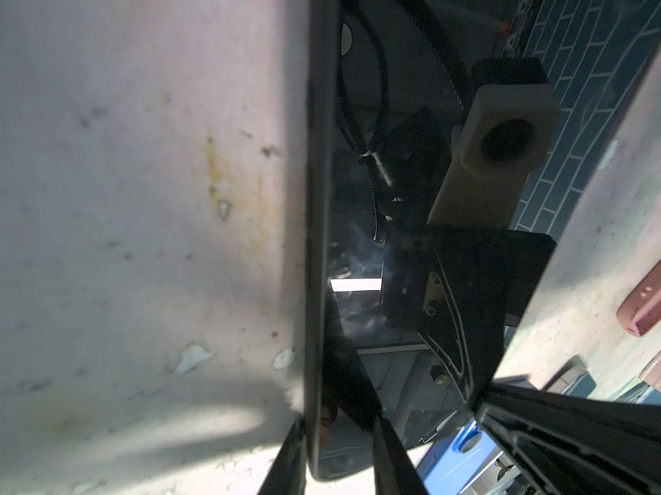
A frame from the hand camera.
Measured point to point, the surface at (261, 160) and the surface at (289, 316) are 3.6 cm apart.
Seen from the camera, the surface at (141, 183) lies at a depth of 4.6 cm.
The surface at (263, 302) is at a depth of 6.5 cm.
